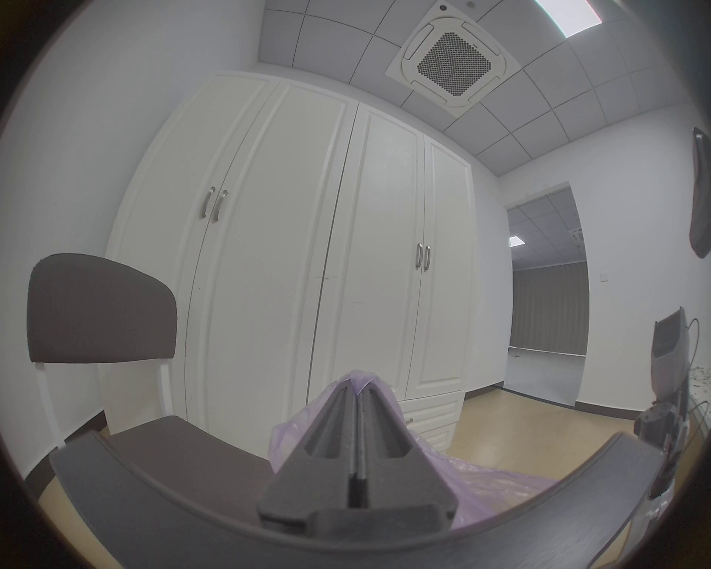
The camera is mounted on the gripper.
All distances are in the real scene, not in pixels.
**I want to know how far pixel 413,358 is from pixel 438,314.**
0.221 metres

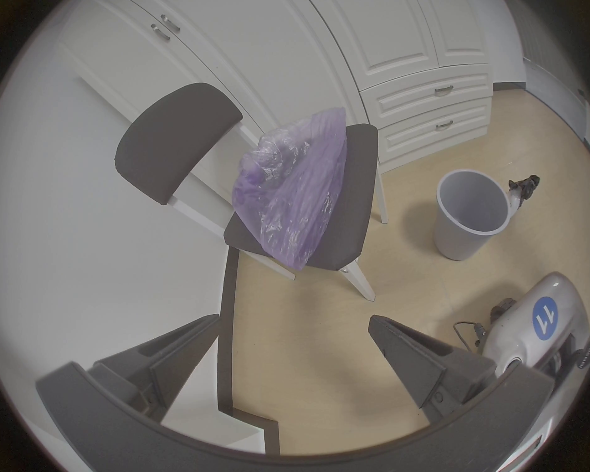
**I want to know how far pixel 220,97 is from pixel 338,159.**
0.439 metres

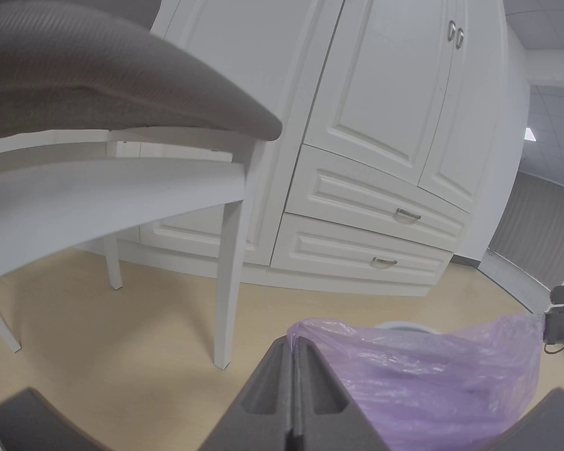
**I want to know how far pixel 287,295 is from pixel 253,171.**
0.489 metres

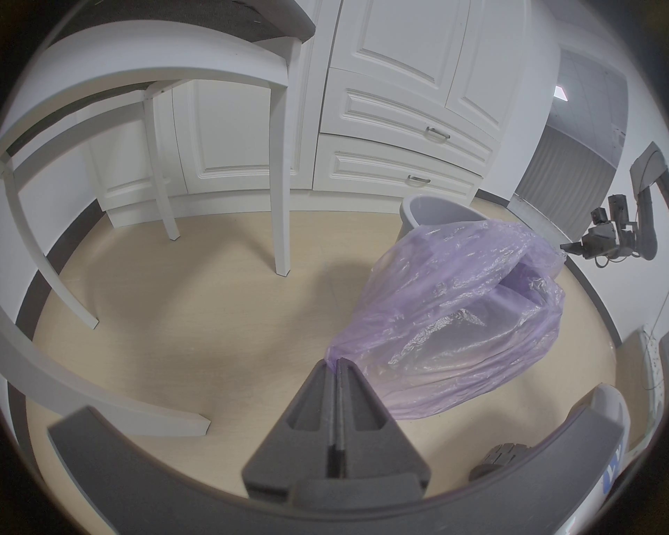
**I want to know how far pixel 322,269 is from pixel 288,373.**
0.243 metres

